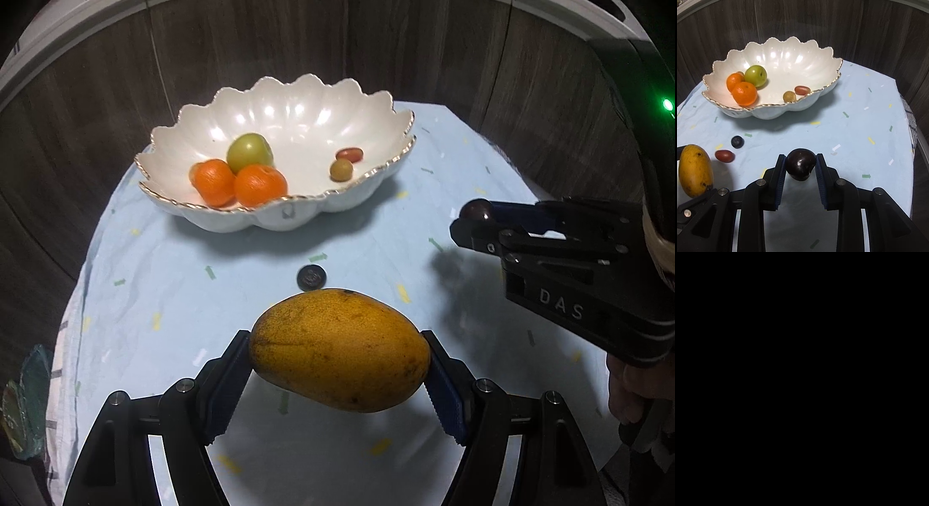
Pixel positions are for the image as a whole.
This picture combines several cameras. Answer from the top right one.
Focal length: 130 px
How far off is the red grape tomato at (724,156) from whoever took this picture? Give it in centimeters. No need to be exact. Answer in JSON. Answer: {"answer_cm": 16}
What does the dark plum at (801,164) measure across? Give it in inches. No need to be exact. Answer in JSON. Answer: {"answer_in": 1}
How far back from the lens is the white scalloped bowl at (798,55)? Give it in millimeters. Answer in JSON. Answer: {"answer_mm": 305}
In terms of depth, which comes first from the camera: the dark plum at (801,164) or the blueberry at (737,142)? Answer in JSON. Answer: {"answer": "dark plum"}
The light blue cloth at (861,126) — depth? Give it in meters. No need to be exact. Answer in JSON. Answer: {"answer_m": 0.21}
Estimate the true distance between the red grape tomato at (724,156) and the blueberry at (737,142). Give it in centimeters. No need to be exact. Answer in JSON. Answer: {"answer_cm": 3}
